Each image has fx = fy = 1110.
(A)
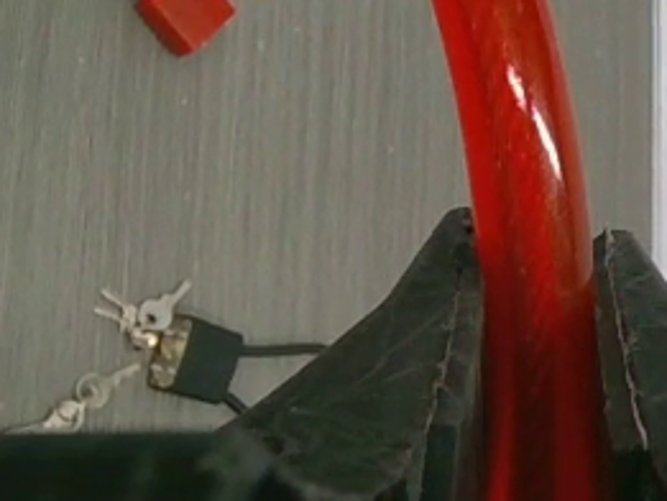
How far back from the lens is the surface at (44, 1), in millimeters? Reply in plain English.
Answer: 495 millimeters.
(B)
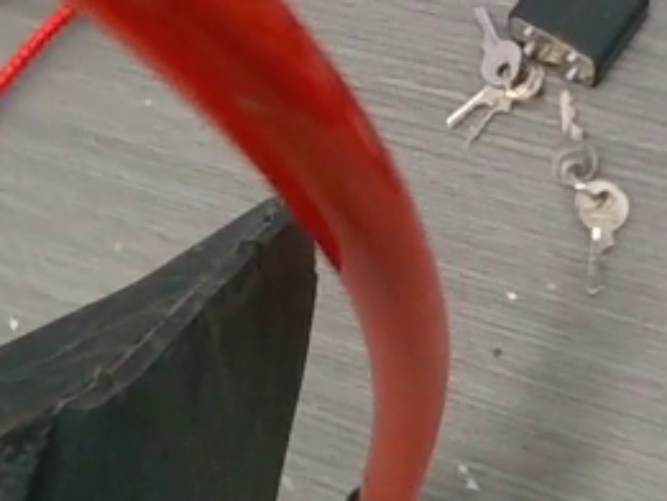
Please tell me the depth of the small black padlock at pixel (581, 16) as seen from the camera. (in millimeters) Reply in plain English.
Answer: Roughly 324 millimeters.
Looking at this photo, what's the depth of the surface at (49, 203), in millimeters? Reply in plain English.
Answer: Roughly 371 millimeters.
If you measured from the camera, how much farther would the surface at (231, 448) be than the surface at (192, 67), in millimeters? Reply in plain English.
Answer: by 27 millimeters
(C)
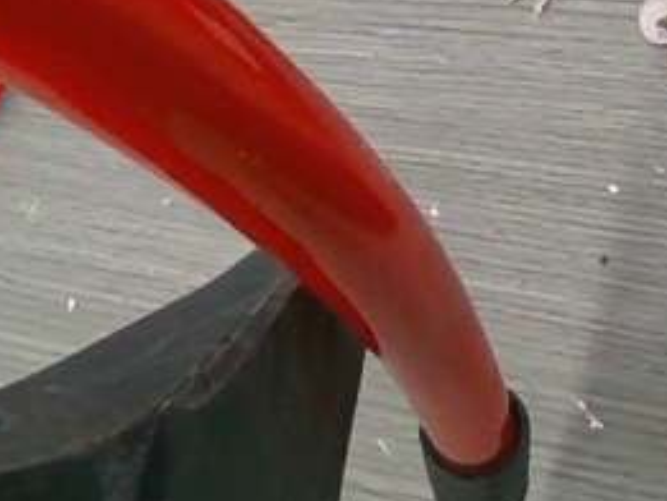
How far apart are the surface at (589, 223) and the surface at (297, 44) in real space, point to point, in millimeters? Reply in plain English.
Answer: Best guess: 98 millimeters.
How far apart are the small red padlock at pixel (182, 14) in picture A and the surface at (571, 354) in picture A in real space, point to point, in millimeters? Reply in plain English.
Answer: Just about 432 millimeters.
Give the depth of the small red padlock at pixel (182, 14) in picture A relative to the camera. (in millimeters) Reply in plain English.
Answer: It's about 517 millimeters away.
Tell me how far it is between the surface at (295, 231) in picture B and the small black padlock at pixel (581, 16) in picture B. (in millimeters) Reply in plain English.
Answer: Roughly 209 millimeters in a straight line.
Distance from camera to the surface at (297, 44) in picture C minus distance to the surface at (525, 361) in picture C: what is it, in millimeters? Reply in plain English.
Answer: by 50 millimeters
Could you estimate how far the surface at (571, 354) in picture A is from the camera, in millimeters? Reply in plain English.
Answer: 112 millimeters, roughly.
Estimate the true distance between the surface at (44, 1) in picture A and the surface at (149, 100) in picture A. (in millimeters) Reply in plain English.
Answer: I'd say 64 millimeters.
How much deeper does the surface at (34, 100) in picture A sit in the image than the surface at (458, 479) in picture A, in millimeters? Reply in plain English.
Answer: by 410 millimeters
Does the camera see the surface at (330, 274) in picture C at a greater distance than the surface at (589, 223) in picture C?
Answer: No.
